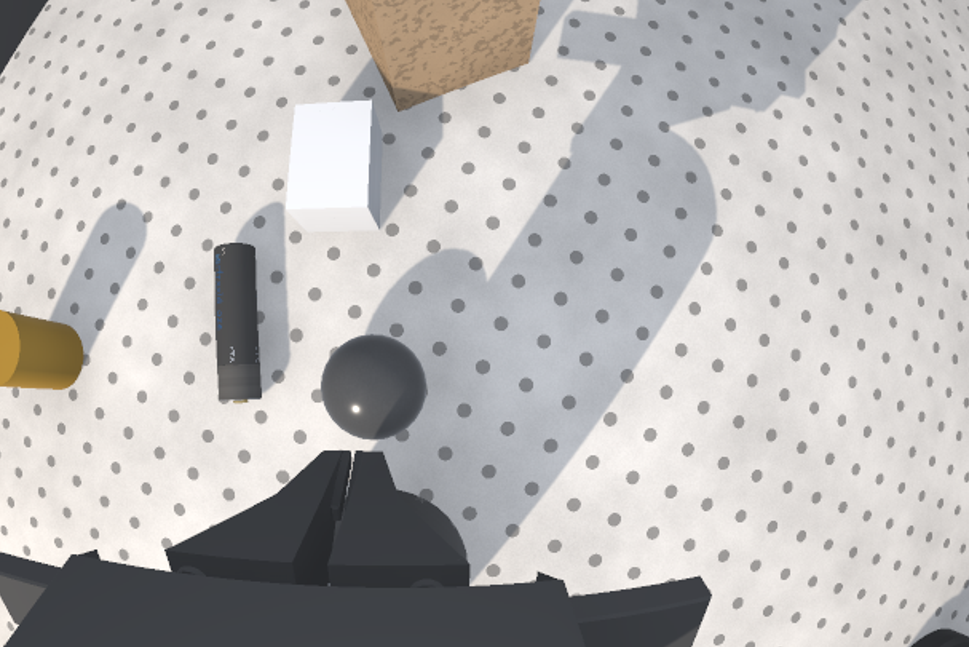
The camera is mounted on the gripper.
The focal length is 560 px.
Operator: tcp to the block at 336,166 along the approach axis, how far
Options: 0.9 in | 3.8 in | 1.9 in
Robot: 3.8 in
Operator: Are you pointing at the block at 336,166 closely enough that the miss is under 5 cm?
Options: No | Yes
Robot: No
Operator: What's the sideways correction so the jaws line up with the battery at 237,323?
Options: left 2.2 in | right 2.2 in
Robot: left 2.2 in
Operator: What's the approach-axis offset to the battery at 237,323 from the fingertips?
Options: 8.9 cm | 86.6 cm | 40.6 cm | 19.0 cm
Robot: 8.9 cm
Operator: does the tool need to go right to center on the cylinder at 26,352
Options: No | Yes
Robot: No
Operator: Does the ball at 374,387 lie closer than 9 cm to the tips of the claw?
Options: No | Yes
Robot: Yes
